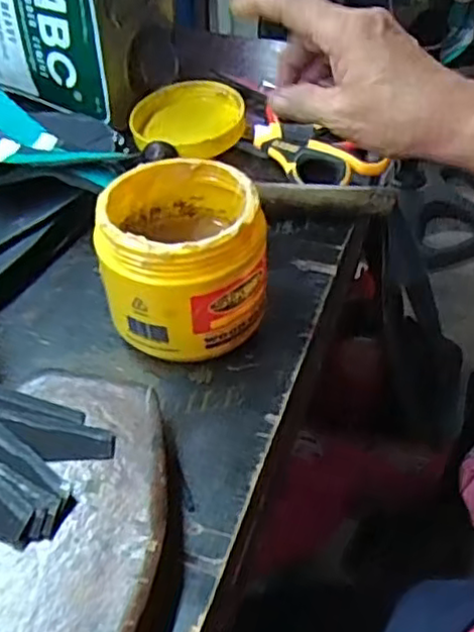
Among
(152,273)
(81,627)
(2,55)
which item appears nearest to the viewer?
(81,627)

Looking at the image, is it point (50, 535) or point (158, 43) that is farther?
point (158, 43)

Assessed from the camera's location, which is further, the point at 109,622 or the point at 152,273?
the point at 152,273

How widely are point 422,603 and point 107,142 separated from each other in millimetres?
396

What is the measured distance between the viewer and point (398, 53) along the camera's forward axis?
0.362 m

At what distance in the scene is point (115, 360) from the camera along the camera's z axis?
406 millimetres

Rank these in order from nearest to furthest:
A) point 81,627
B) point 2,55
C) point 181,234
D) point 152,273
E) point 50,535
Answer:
point 81,627 < point 50,535 < point 152,273 < point 181,234 < point 2,55

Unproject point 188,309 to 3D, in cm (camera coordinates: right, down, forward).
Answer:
(-2.6, -0.3, 36.4)

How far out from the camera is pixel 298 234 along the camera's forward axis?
48.5cm

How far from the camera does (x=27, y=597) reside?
287mm

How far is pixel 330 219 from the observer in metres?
0.494

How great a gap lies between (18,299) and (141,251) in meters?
0.138

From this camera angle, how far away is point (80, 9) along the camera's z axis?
520 millimetres

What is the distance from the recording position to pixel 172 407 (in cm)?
38.4

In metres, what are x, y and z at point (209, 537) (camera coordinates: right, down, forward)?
(-0.013, 0.106, 0.325)

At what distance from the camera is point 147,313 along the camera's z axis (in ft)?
1.210

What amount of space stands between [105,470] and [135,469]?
0.015 m

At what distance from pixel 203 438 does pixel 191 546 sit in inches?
2.48

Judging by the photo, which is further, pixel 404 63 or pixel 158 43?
pixel 158 43

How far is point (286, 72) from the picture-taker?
0.434 metres

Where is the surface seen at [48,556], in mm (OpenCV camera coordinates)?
(-83, 107, 299)

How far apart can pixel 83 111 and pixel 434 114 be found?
0.335 m

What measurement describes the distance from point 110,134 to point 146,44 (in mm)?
111
